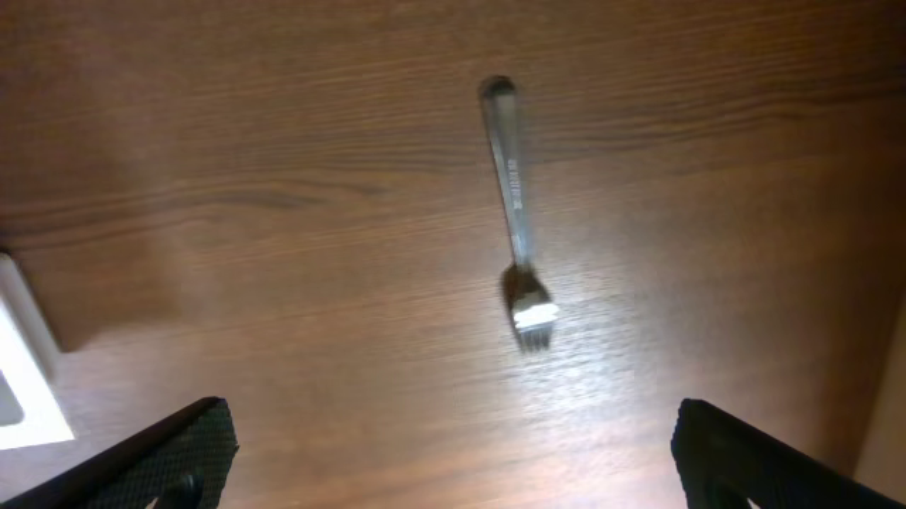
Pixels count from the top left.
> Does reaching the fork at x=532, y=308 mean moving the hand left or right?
right
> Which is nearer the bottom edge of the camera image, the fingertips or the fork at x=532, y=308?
the fingertips
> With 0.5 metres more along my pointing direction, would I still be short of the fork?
no
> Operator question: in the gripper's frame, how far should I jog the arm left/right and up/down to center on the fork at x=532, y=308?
right by 0.056 metres and down by 0.094 metres
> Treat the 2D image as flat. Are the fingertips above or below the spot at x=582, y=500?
above
